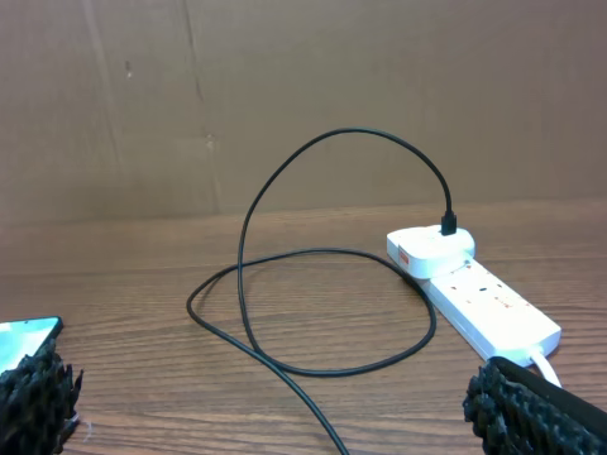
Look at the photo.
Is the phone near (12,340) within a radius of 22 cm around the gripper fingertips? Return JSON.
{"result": false}
